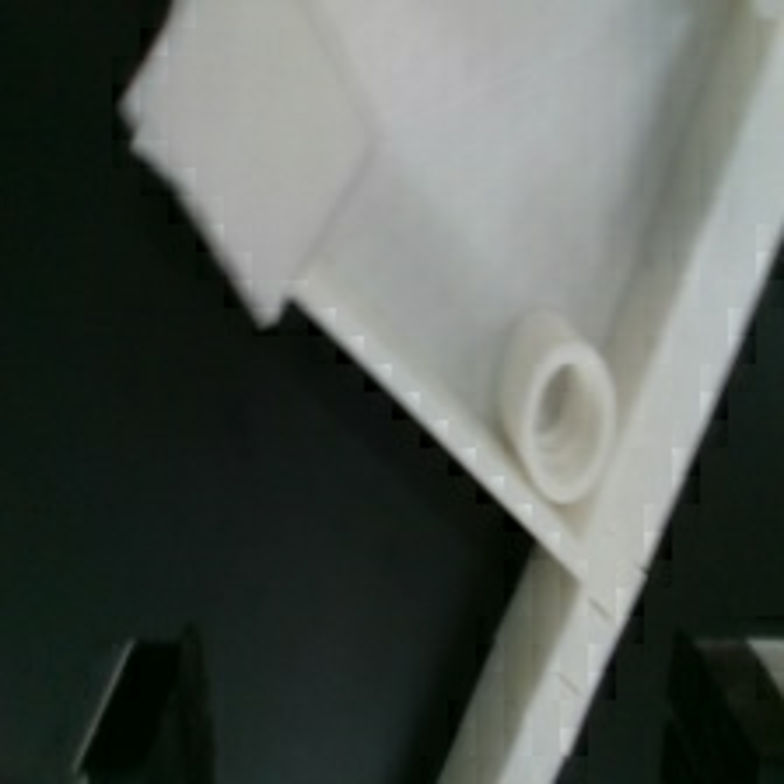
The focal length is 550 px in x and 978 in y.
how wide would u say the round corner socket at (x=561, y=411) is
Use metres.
0.038 m
